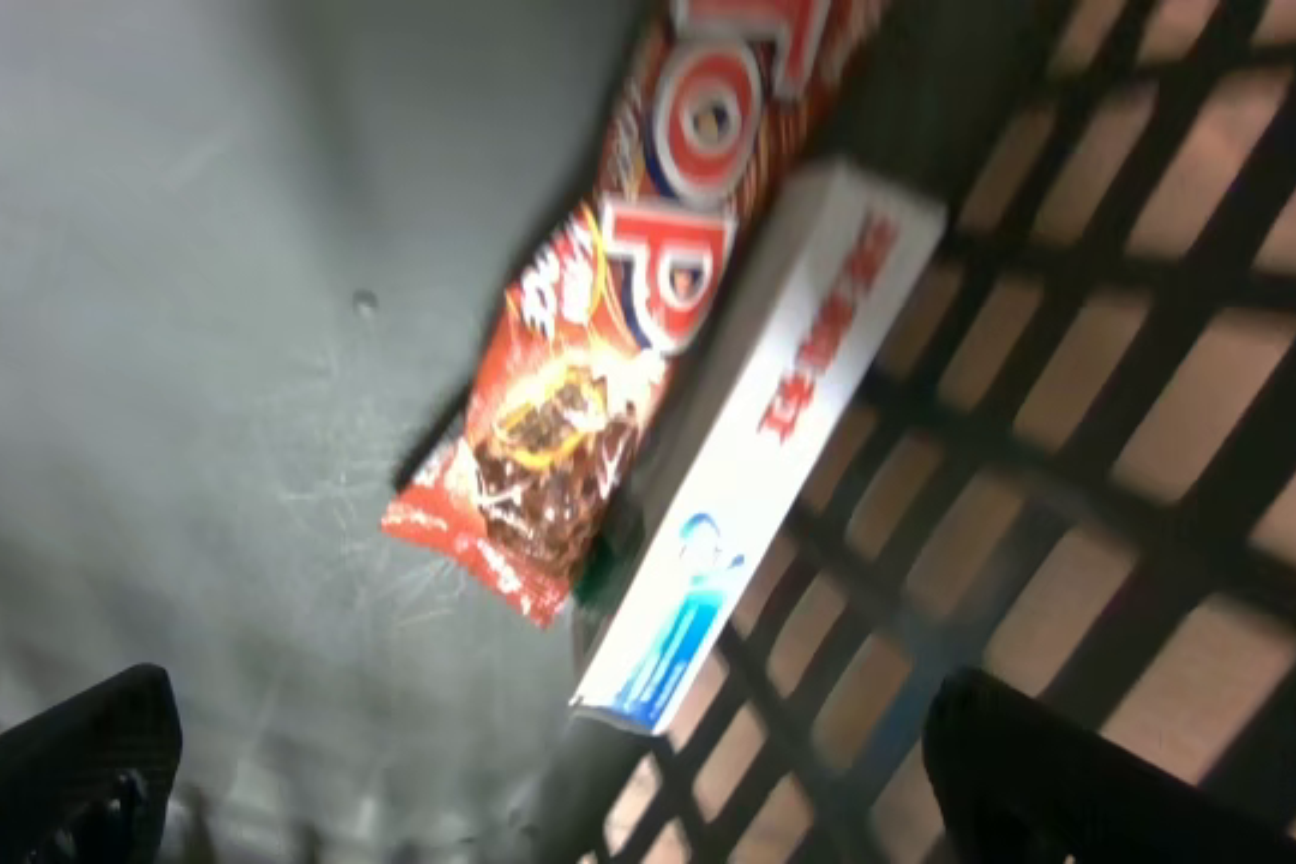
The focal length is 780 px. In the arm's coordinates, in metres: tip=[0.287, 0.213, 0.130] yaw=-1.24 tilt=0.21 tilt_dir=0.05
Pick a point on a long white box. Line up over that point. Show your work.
Long white box: at (774, 433)
Going straight down, the gripper lands at: (523, 466)
Offset right in the image: about 0.049 m
Offset up in the image: about 0.017 m
Image right, in the arm's axes = (cos(yaw), sin(yaw)) = (cos(-1.24), sin(-1.24)) = (0.325, -0.946)
Image up, in the arm's axes = (-sin(yaw), cos(yaw)) = (0.946, 0.325)
Move = offset right * image right + offset up * image up = 0.049 * (0.325, -0.946) + 0.017 * (0.946, 0.325) = (0.032, -0.041) m
Goal = tip + move = (0.287, 0.213) + (0.032, -0.041) = (0.319, 0.172) m
Distance to move = sqrt(0.032^2 + (-0.041)^2) = 0.052 m
Lined up before the move (within 0.02 m)? 0.052 >= 0.02, so no
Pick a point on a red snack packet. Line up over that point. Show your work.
Red snack packet: at (582, 361)
Going straight down, the gripper lands at: (523, 466)
Offset right in the image: about 0.013 m
Offset up in the image: about 0.026 m
Image right, in the arm's axes = (cos(yaw), sin(yaw)) = (cos(-1.24), sin(-1.24)) = (0.325, -0.946)
Image up, in the arm's axes = (-sin(yaw), cos(yaw)) = (0.946, 0.325)
Move = offset right * image right + offset up * image up = 0.013 * (0.325, -0.946) + 0.026 * (0.946, 0.325) = (0.029, -0.004) m
Goal = tip + move = (0.287, 0.213) + (0.029, -0.004) = (0.316, 0.209) m
Distance to move = sqrt(0.029^2 + (-0.004)^2) = 0.029 m
Lined up before the move (within 0.02 m)? 0.029 >= 0.02, so no
